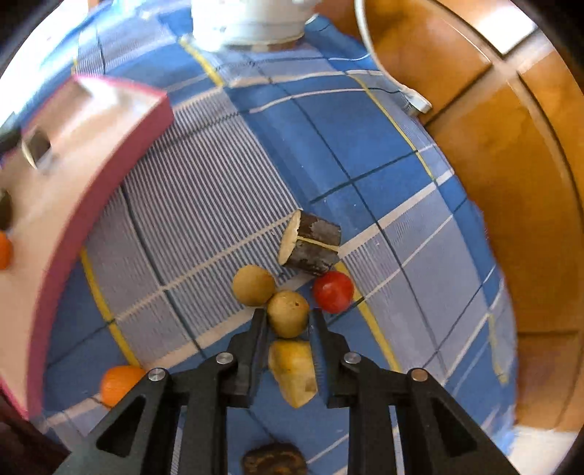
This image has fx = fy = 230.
In the camera image, which way should you not move to go from the orange located at (118, 380) toward the red tomato located at (333, 287), right or left? Answer in JSON. -> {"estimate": "left"}
Putting the tan round fruit located at (254, 284) and the orange located at (118, 380) in a lunchbox without changing their sideways order in the image, on which side does the tan round fruit located at (254, 284) end up: left or right? Answer in JSON. -> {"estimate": "right"}
